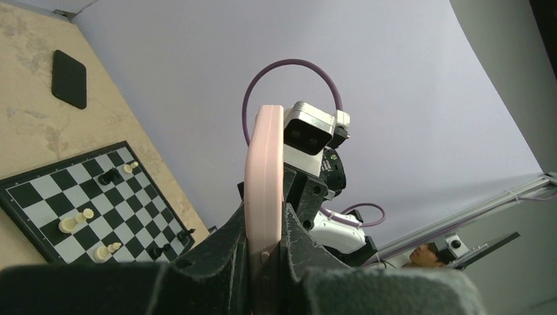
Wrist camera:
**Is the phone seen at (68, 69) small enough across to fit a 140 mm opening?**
Yes

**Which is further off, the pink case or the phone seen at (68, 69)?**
The phone

